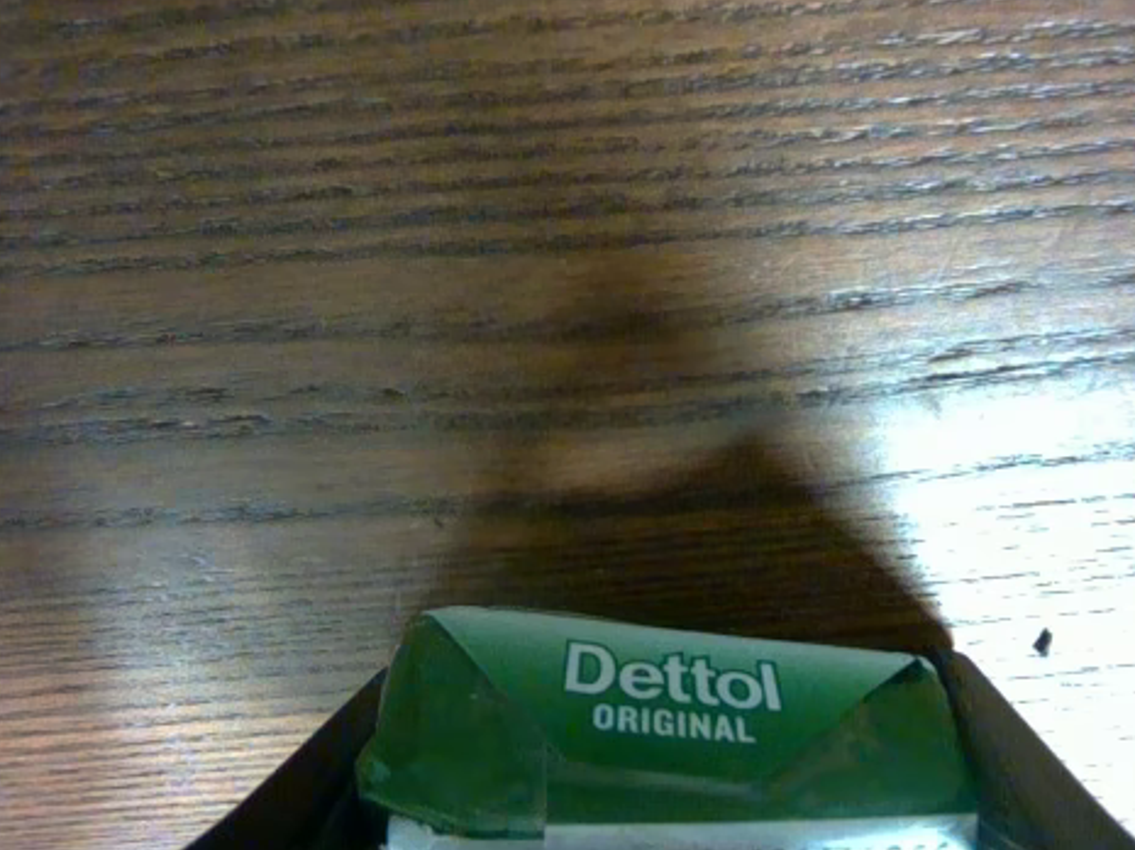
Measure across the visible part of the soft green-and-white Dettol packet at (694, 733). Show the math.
Actual size: about 5.4 cm
Edges: (377, 733), (955, 733)
Apparent size = 955 - 377 = 578 px
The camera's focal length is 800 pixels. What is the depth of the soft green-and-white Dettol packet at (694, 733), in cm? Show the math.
Depth = focal length * actual size / apparent size = 800 * 5.4 / 578 = 7.5 cm
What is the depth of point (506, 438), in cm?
8.4
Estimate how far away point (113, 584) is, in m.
0.09
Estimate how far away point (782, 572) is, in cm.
9.1
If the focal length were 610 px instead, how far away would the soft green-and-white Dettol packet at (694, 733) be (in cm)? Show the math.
Depth = focal length * actual size / apparent size = 610 * 5.4 / 578 = 5.7 cm
